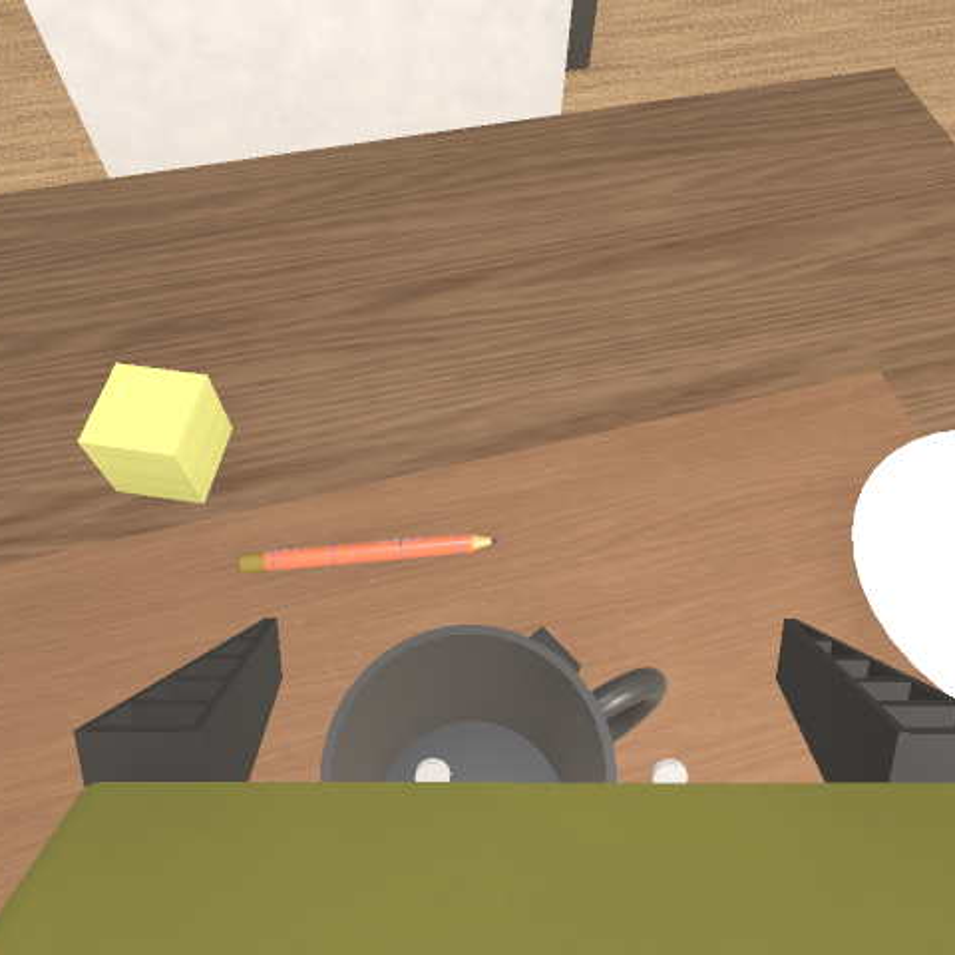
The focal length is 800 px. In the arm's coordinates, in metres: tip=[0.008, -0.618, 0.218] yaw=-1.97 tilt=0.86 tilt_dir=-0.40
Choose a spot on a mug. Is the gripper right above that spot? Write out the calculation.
Mug: at (482, 713)
Spot straight below the gripper: (504, 793)
Gap right in the image ≈ -0.009 m
Gap up in the image ≈ 0.029 m
Image right, in the arm's axes = (cos(yaw), sin(yaw)) = (cos(-1.97), sin(-1.97)) = (-0.389, -0.921)
Image up, in the arm's axes = (-sin(yaw), cos(yaw)) = (0.921, -0.389)
Move = gap right × image right + gap up × image up = -0.009 × (-0.389, -0.921) + 0.029 × (0.921, -0.389) = (0.030, -0.003) m
Target = tip + move = (0.008, -0.618) + (0.030, -0.003) = (0.038, -0.621) m
Distance to move = √(0.030² + (-0.003)²) = 0.030 m
Lined up (within 0.02 m)? 0.030 ≥ 0.02, so no
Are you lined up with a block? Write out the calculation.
Block: at (158, 432)
Spot straight below the gripper: (504, 793)
Gap right in the image ≈ -0.158 m
Gap up in the image ≈ 0.150 m
Image right, in the arm's axes = (cos(yaw), sin(yaw)) = (cos(-1.97), sin(-1.97)) = (-0.389, -0.921)
Image up, in the arm's axes = (-sin(yaw), cos(yaw)) = (0.921, -0.389)
Move = gap right × image right + gap up × image up = -0.158 × (-0.389, -0.921) + 0.150 × (0.921, -0.389) = (0.200, 0.087) m
Target = tip + move = (0.008, -0.618) + (0.200, 0.087) = (0.208, -0.531) m
Distance to move = √(0.200² + 0.087²) = 0.218 m
Lined up (within 0.02 m)? 0.218 ≥ 0.02, so no
